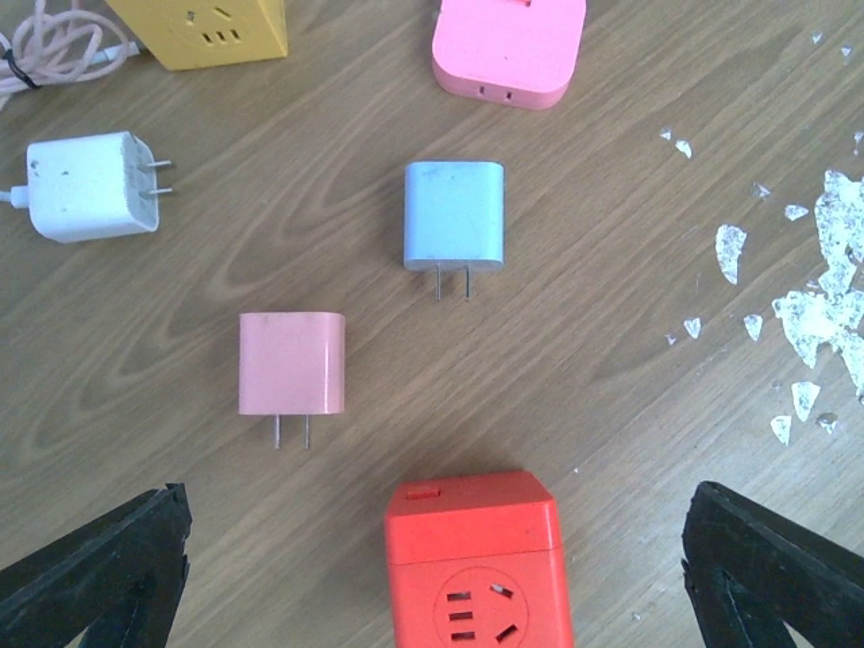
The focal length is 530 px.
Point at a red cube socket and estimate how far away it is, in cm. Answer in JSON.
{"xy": [475, 562], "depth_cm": 17.3}
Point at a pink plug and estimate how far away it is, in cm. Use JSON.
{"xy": [292, 363], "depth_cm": 21.3}
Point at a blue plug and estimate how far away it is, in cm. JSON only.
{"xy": [454, 213], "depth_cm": 21.7}
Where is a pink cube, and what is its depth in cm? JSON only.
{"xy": [510, 47], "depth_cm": 23.5}
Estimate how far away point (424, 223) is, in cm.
21.8
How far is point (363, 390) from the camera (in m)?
0.239
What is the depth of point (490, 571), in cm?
17.3
